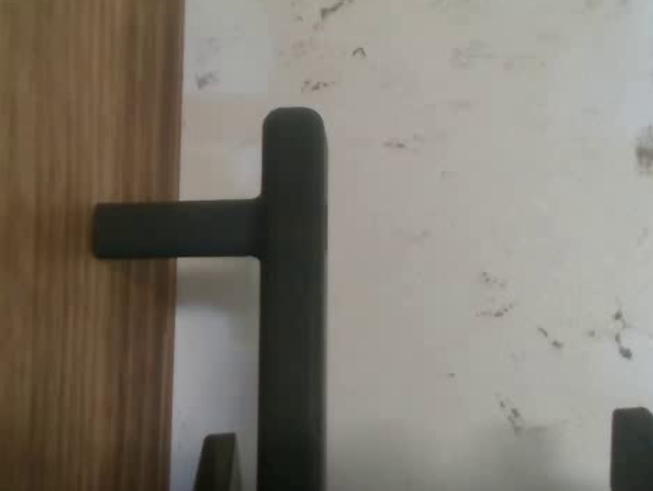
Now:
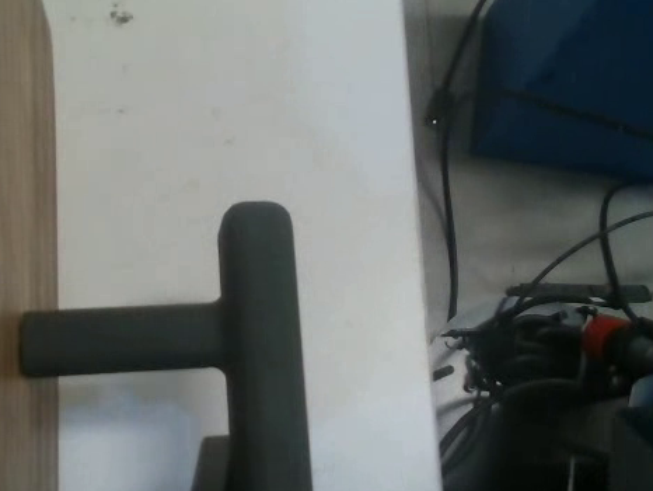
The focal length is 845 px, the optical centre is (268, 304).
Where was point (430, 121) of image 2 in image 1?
out of view
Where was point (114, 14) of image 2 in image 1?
out of view
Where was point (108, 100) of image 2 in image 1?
out of view
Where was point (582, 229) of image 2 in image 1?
out of view
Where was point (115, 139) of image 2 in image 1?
out of view
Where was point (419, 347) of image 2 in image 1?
out of view
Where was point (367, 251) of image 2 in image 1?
out of view
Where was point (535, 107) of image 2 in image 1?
out of view
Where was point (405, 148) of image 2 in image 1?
out of view
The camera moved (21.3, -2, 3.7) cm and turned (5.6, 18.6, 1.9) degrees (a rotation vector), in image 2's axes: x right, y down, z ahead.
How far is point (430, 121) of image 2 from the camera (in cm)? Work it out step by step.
Same point in image 1: out of view, so can't triangulate
Estimated depth ≈ 86.2 cm
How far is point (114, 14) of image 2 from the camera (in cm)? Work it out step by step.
Same point in image 1: out of view, so can't triangulate
Estimated depth ≈ 25.8 cm
